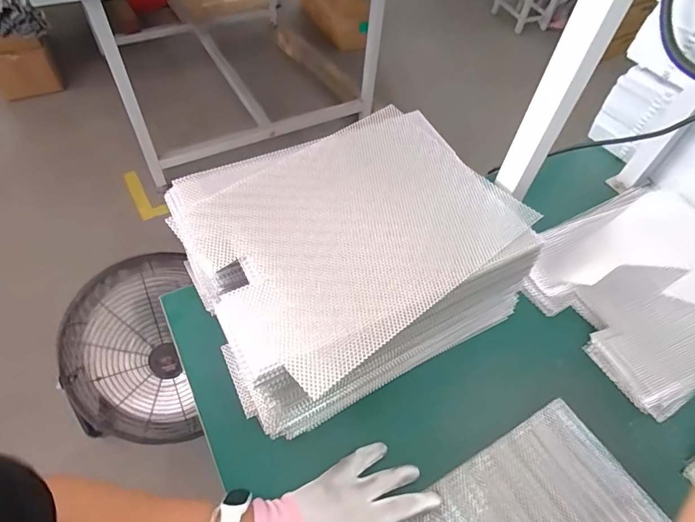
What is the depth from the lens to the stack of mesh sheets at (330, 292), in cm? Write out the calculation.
Edges: (223, 347), (540, 218)
Physical size across the view ≈ 41.5 cm
Size in the image = sqrt((540 - 223)^2 + (347 - 218)^2) = 342 px
Focal length ≈ 430 px
Depth = focal length * physical size / size in the image = 430 * 41.5 / 342 = 52.2 cm
